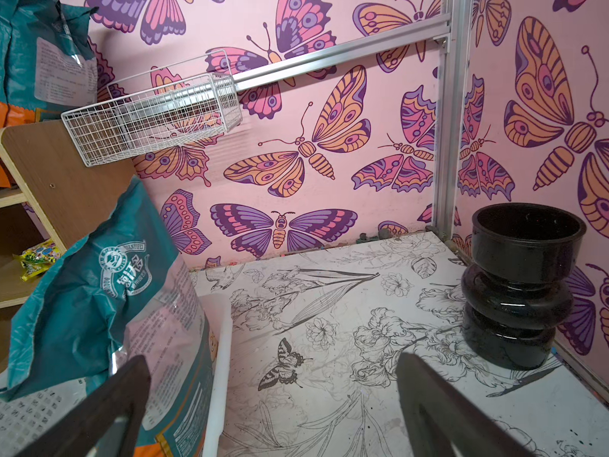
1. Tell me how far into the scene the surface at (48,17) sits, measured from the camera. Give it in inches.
Approximately 12.8 inches
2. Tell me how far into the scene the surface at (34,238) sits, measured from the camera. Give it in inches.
Approximately 22.1 inches
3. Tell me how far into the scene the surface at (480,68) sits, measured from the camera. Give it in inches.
Approximately 19.5 inches
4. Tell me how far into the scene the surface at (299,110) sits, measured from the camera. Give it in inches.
Approximately 22.5 inches
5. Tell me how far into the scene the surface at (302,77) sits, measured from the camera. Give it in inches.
Approximately 21.4 inches
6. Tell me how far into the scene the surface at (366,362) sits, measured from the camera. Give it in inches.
Approximately 15.8 inches
